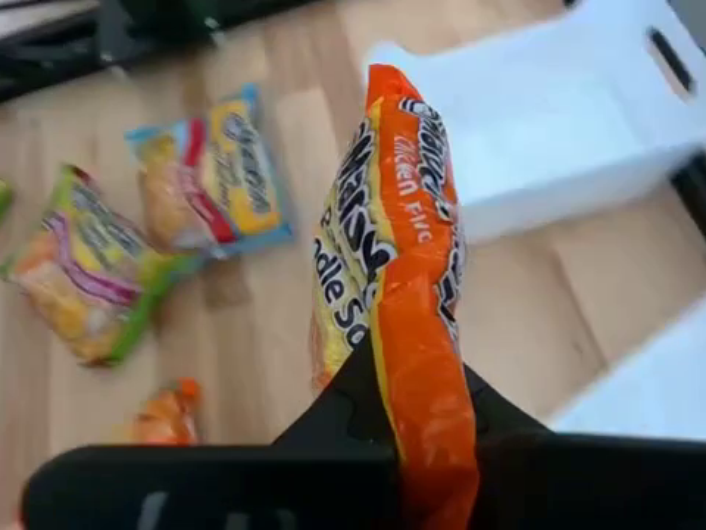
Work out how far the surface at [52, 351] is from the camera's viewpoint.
14.5 in
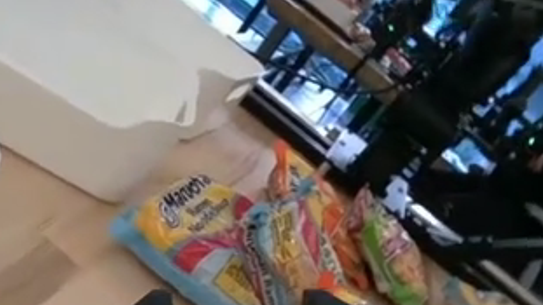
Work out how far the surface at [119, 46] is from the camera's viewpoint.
18.1 in
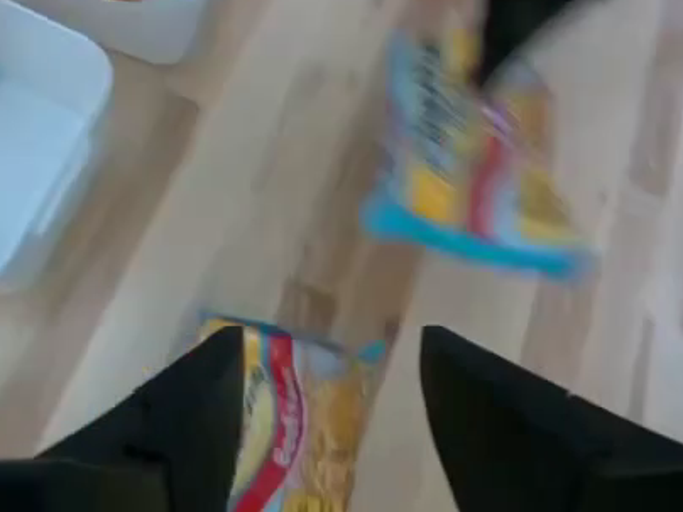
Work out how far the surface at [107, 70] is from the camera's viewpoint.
10.3 in
